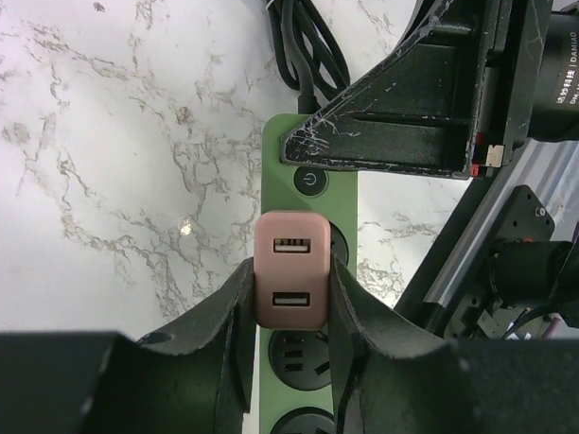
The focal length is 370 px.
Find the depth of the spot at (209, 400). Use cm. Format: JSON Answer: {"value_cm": 6}
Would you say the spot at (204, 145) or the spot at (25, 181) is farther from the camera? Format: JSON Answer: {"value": "spot at (204, 145)"}
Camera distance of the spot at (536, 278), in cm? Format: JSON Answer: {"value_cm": 31}
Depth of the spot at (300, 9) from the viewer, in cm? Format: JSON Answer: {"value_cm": 29}
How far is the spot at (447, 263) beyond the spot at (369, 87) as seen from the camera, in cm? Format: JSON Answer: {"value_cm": 20}
